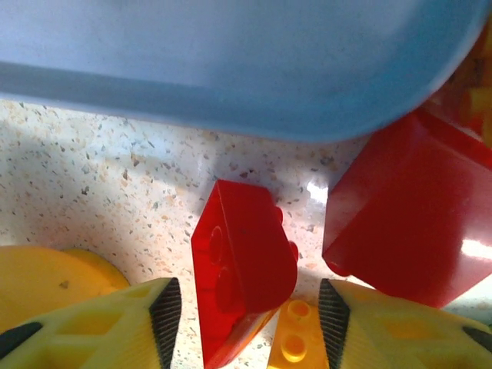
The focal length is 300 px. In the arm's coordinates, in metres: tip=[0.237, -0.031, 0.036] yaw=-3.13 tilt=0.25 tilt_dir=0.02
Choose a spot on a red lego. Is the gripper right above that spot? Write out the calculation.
Red lego: pixel (244, 257)
Going straight down, the gripper lands at: (250, 293)
Gap right in the image ≈ 0.001 m
Gap up in the image ≈ 0.023 m
Image right, in the arm's axes = (cos(yaw), sin(yaw)) = (cos(-3.13), sin(-3.13)) = (-1.000, -0.012)
Image up, in the arm's axes = (-sin(yaw), cos(yaw)) = (0.012, -1.000)
Move = gap right × image right + gap up × image up = 0.001 × (-1.000, -0.012) + 0.023 × (0.012, -1.000) = (-0.001, -0.023) m
Goal = tip + move = (0.237, -0.031) + (-0.001, -0.023) = (0.236, -0.054) m
Length of the move = √((-0.001)² + (-0.023)²) = 0.023 m
Lined up (within 0.02 m)? 0.023 ≥ 0.02, so no
